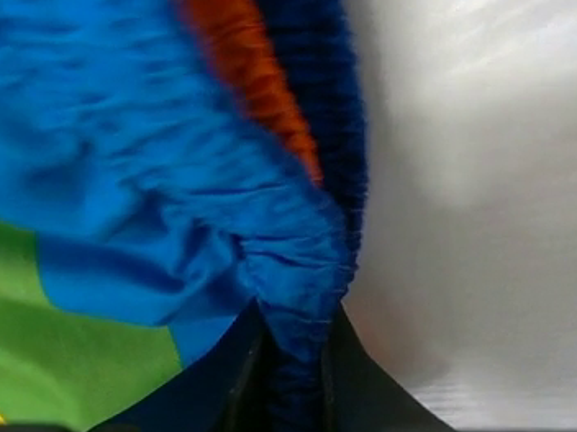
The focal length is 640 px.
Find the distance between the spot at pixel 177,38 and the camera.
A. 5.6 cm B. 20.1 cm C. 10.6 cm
C
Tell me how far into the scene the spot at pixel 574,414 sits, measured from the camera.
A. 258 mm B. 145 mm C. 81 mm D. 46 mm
B
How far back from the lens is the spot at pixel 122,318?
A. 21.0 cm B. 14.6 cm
B
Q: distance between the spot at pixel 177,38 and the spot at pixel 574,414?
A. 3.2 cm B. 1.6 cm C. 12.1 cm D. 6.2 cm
C
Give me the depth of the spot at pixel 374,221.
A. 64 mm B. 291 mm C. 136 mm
C
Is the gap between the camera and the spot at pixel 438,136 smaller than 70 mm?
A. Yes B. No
B
